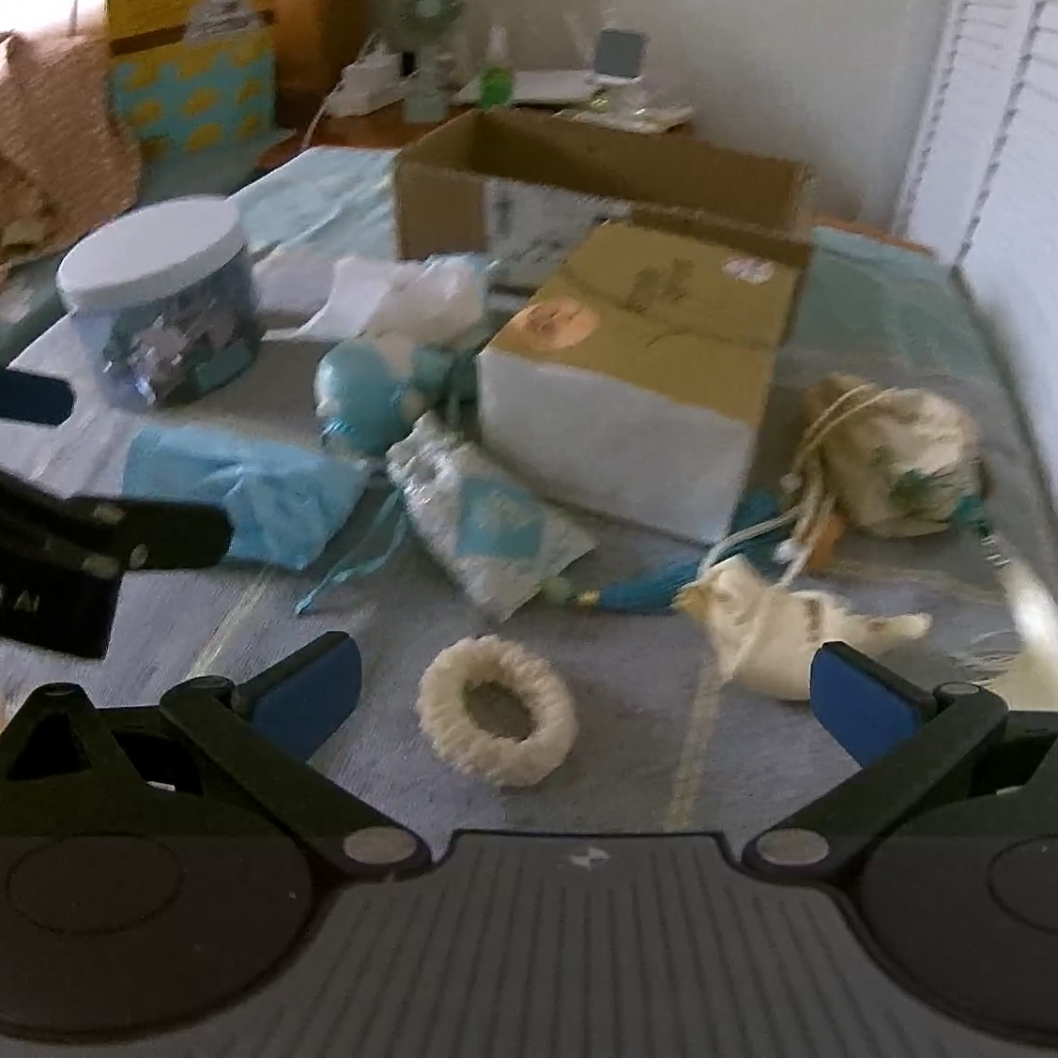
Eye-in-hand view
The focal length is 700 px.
Question: teleop here, will the cardboard box at 624,391 fit between the pads at 9 in open? True or false?
Answer: True

Question: Compute the depth of the cardboard box at 624,391 in camera coordinates. Round it.
Answer: 9 in

